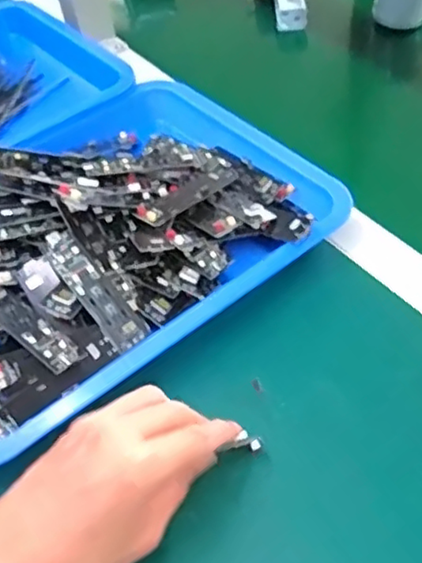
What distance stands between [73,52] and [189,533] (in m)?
0.573

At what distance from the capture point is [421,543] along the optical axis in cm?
33.4

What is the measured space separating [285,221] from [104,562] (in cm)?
26.4

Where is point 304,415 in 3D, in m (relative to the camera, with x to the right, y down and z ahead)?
(0.059, 0.085, 0.392)

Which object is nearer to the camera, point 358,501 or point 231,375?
point 358,501

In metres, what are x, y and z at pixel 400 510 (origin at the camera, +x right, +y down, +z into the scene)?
(0.108, 0.130, 0.348)

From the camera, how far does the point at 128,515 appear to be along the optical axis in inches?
11.56

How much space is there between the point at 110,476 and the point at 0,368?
0.149 meters

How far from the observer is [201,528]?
0.353 metres

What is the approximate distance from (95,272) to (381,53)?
1.624 feet

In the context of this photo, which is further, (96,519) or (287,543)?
(287,543)

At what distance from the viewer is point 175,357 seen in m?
0.402

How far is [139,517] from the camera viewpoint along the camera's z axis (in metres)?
0.300

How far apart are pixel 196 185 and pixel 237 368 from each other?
0.150m

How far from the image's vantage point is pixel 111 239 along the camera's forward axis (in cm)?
44.0

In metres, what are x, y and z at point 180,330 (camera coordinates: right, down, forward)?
(-0.019, 0.031, 0.403)

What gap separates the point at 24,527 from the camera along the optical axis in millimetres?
283

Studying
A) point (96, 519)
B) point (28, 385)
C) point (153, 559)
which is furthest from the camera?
point (28, 385)

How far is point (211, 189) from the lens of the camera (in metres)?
0.479

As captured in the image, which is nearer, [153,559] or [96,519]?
[96,519]

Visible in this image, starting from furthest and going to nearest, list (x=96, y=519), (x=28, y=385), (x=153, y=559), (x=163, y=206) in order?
1. (x=163, y=206)
2. (x=28, y=385)
3. (x=153, y=559)
4. (x=96, y=519)

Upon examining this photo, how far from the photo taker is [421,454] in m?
0.367

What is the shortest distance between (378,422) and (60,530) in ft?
0.667
